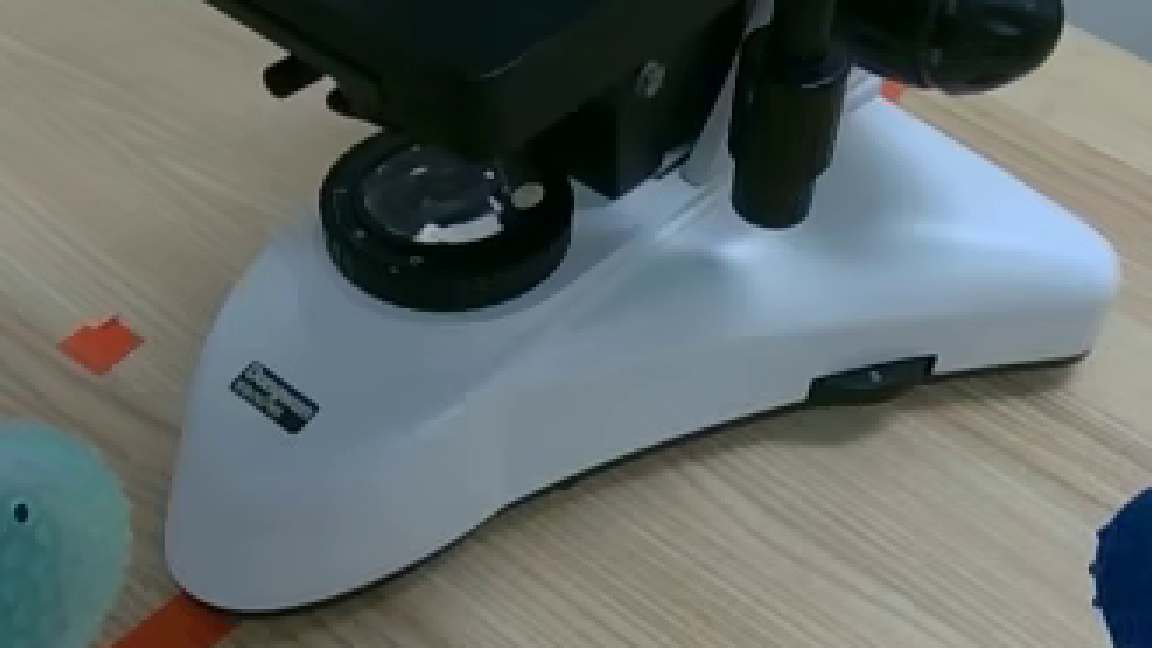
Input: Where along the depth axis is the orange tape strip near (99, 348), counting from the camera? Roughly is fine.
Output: 42 cm.
